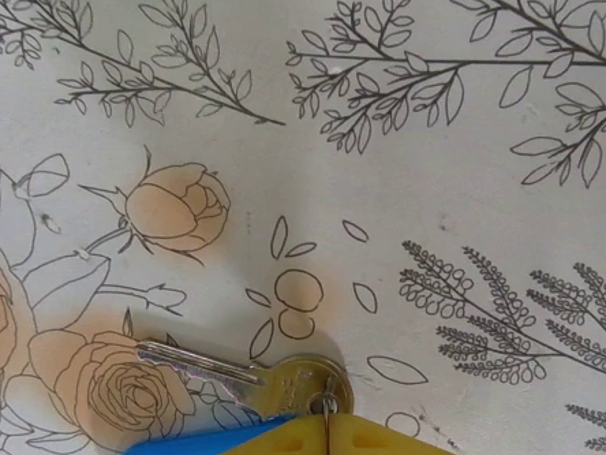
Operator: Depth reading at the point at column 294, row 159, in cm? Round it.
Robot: 9
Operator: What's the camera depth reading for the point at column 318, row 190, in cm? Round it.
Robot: 9
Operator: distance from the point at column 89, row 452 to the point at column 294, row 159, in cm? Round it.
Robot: 7
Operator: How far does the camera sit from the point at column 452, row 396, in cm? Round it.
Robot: 10
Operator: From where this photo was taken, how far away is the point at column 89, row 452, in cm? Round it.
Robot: 11
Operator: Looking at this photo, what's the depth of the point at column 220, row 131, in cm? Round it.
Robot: 9
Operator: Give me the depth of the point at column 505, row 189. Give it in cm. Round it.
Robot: 9
